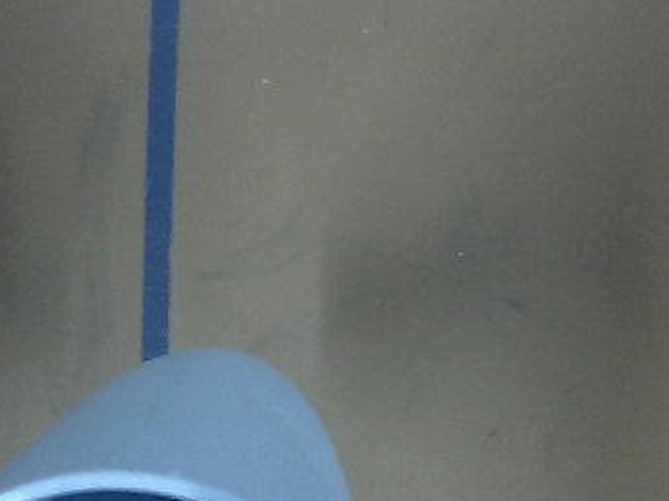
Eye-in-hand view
**Give the depth of the point at (376,361) relative to the camera. Reply in plain English.**
Roughly 32.5cm from the viewpoint.

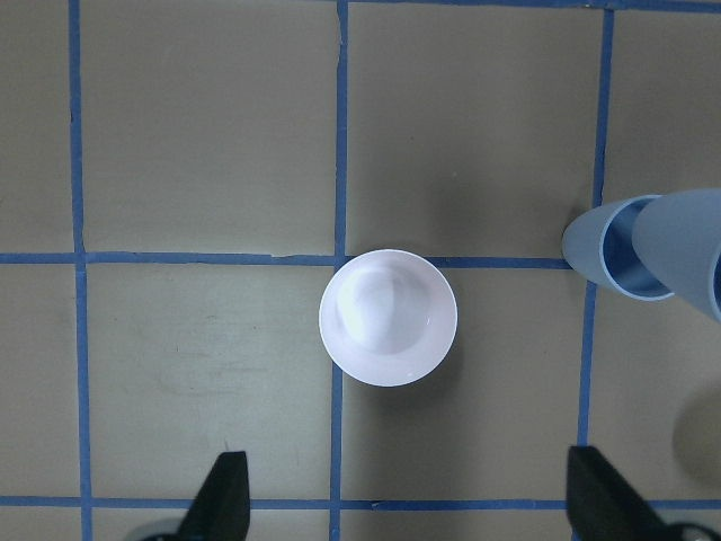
**Give the depth of the point at (239,449) relative to the camera. Reply in plain English.**
Roughly 50.2cm from the viewpoint.

